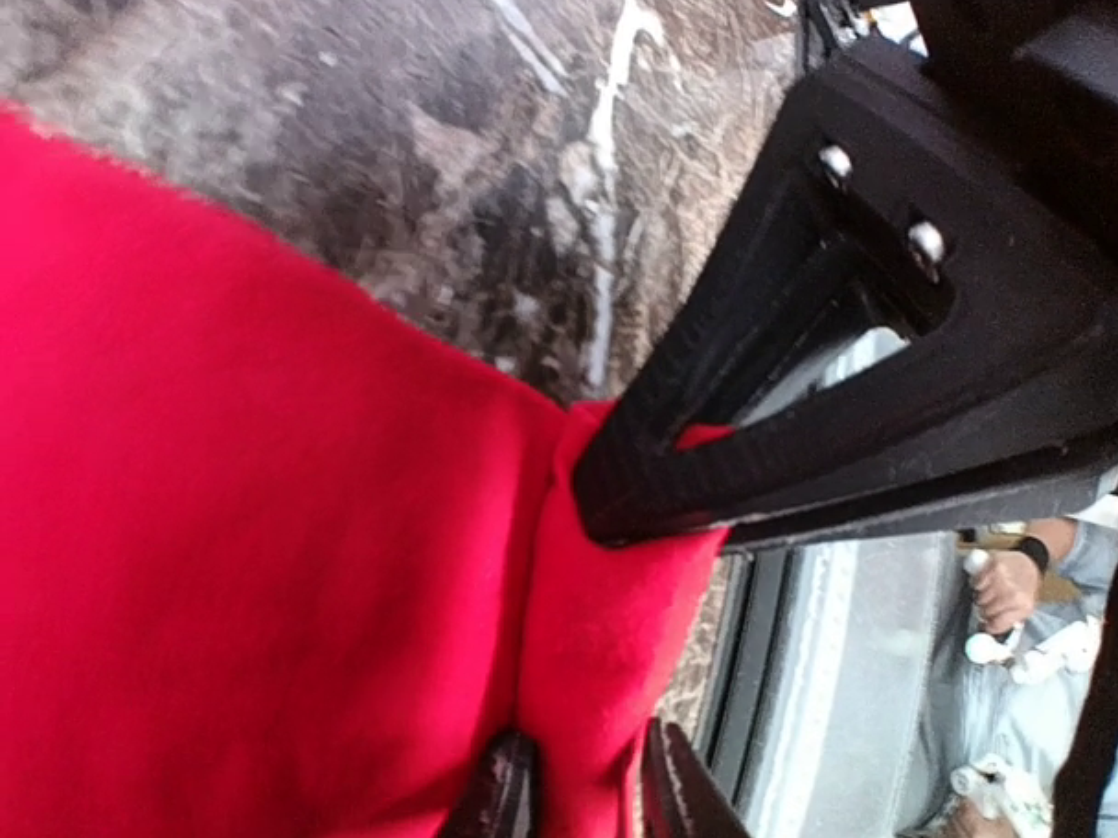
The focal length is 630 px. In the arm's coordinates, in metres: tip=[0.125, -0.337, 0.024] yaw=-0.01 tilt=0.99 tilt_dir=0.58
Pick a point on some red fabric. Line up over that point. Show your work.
Red fabric: at (300, 566)
Going straight down, the gripper lands at: (587, 747)
Error right in the image ≈ -0.040 m
Error up in the image ≈ 0.034 m
Image right, in the arm's axes = (cos(yaw), sin(yaw)) = (cos(-0.01), sin(-0.01)) = (1.000, -0.010)
Image up, in the arm's axes = (-sin(yaw), cos(yaw)) = (0.010, 1.000)
Move = error right × image right + error up × image up = -0.040 × (1.000, -0.010) + 0.034 × (0.010, 1.000) = (-0.040, 0.034) m
Target = tip + move = (0.125, -0.337) + (-0.040, 0.034) = (0.085, -0.303) m
Distance to move = √((-0.040)² + 0.034²) = 0.052 m
Already lined up (within 0.02 m)? 0.052 ≥ 0.02, so no
